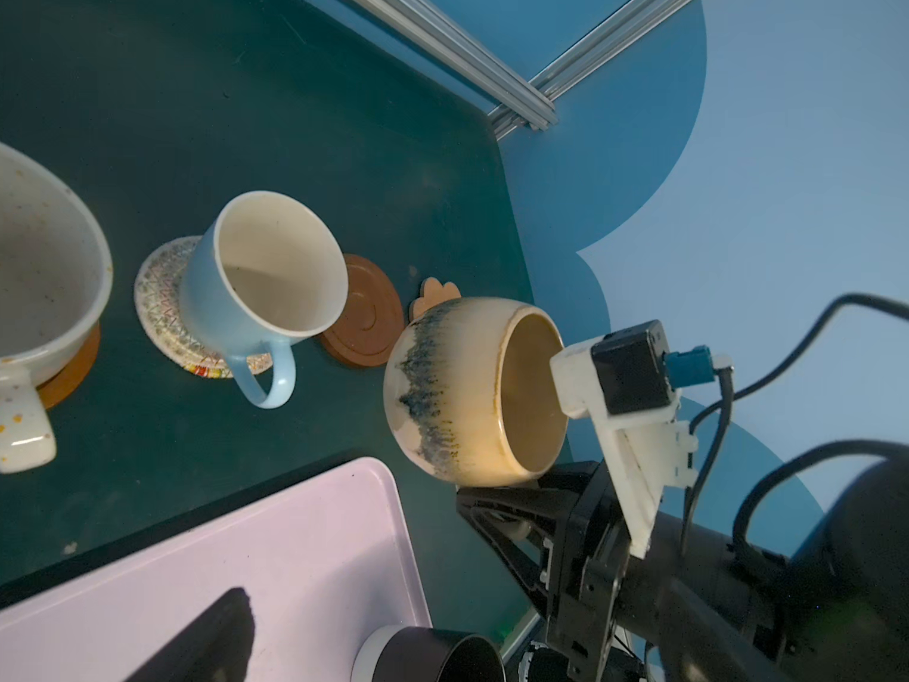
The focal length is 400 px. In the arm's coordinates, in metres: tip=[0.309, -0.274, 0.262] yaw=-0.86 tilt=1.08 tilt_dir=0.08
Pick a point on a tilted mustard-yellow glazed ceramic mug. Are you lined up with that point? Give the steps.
Tilted mustard-yellow glazed ceramic mug: at (445, 384)
Going straight down, the gripper lands at: (159, 553)
Error right in the picture ≈ 0.057 m
Error up in the picture ≈ 0.074 m
Picture right, in the arm's axes = (cos(yaw), sin(yaw)) = (cos(-0.86), sin(-0.86)) = (0.652, -0.758)
Picture up, in the arm's axes = (-sin(yaw), cos(yaw)) = (0.758, 0.652)
Move = error right * picture right + error up * picture up = 0.057 * (0.652, -0.758) + 0.074 * (0.758, 0.652) = (0.093, 0.005) m
New position = tip + move = (0.309, -0.274) + (0.093, 0.005) = (0.402, -0.269) m
Length of the move = sqrt(0.093^2 + 0.005^2) = 0.093 m
Lined up (within 0.02 m)? 0.093 >= 0.02, so no
